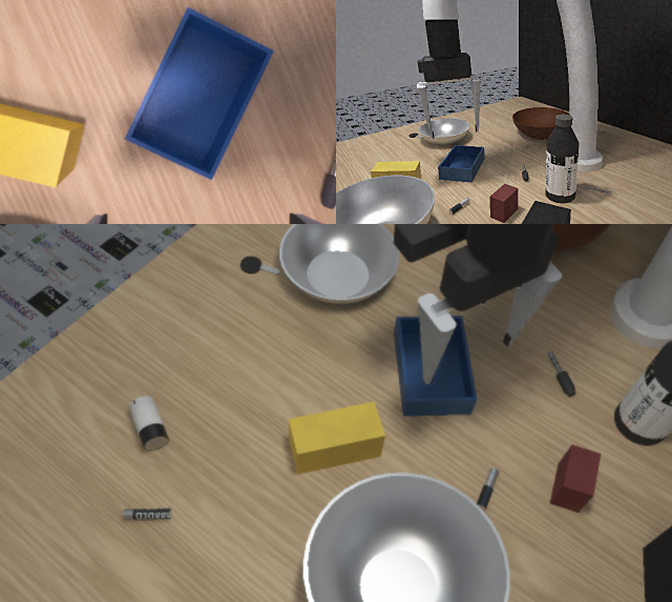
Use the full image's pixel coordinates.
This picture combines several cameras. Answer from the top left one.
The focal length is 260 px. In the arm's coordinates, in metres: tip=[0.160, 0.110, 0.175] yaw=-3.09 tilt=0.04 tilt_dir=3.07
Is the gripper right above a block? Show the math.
Block: pixel (4, 140)
Going straight down, the gripper lands at: (172, 161)
Gap right in the picture ≈ -0.117 m
Gap up in the picture ≈ 0.027 m
Picture right, in the arm's axes = (cos(yaw), sin(yaw)) = (cos(-3.09), sin(-3.09)) = (-0.999, -0.052)
Picture up, in the arm's axes = (-sin(yaw), cos(yaw)) = (0.052, -0.999)
Move = gap right · picture right + gap up · picture up = -0.117 · (-0.999, -0.052) + 0.027 · (0.052, -0.999) = (0.118, -0.021) m
Goal = tip + move = (0.160, 0.110) + (0.118, -0.021) = (0.278, 0.089) m
Length of the move = √(0.118² + (-0.021)²) = 0.120 m
Lined up (within 0.02 m)? 0.120 ≥ 0.02, so no
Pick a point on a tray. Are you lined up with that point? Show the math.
Tray: pixel (199, 94)
Going straight down, the gripper lands at: (172, 161)
Gap right in the picture ≈ 0.022 m
Gap up in the picture ≈ 0.058 m
Picture right, in the arm's axes = (cos(yaw), sin(yaw)) = (cos(-3.09), sin(-3.09)) = (-0.999, -0.052)
Picture up, in the arm's axes = (-sin(yaw), cos(yaw)) = (0.052, -0.999)
Move = gap right · picture right + gap up · picture up = 0.022 · (-0.999, -0.052) + 0.058 · (0.052, -0.999) = (-0.019, -0.059) m
Goal = tip + move = (0.160, 0.110) + (-0.019, -0.059) = (0.141, 0.051) m
Length of the move = √((-0.019)² + (-0.059)²) = 0.062 m
Lined up (within 0.02 m)? 0.062 ≥ 0.02, so no
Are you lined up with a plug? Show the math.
Plug: pixel (334, 180)
Going straight down, the gripper lands at: (172, 161)
Gap right in the picture ≈ 0.135 m
Gap up in the picture ≈ -0.014 m
Picture right, in the arm's axes = (cos(yaw), sin(yaw)) = (cos(-3.09), sin(-3.09)) = (-0.999, -0.052)
Picture up, in the arm's axes = (-sin(yaw), cos(yaw)) = (0.052, -0.999)
Move = gap right · picture right + gap up · picture up = 0.135 · (-0.999, -0.052) + (-0.014) · (0.052, -0.999) = (-0.136, 0.007) m
Goal = tip + move = (0.160, 0.110) + (-0.136, 0.007) = (0.024, 0.117) m
Length of the move = √((-0.136)² + 0.007²) = 0.136 m
Lined up (within 0.02 m)? 0.136 ≥ 0.02, so no
